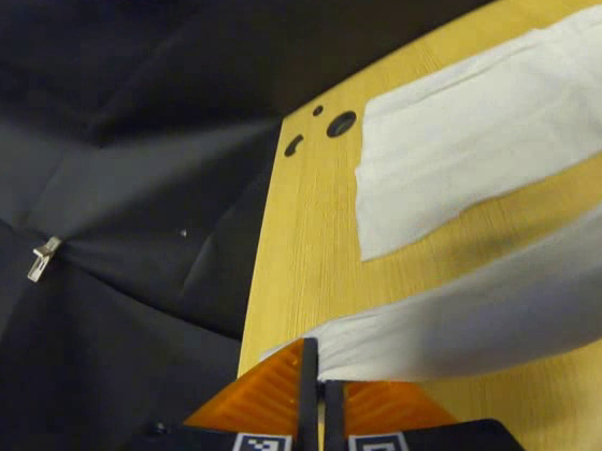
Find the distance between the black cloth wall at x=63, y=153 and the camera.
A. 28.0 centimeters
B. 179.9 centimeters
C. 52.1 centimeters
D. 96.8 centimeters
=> C
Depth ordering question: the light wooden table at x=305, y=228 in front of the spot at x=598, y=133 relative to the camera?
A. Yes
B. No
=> B
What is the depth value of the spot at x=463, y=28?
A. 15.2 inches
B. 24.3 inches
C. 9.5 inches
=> A
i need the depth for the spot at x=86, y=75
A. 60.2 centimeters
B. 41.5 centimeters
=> B
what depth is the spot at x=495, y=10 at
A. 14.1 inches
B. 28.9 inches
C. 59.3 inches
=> A
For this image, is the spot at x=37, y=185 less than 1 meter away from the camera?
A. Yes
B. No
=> A
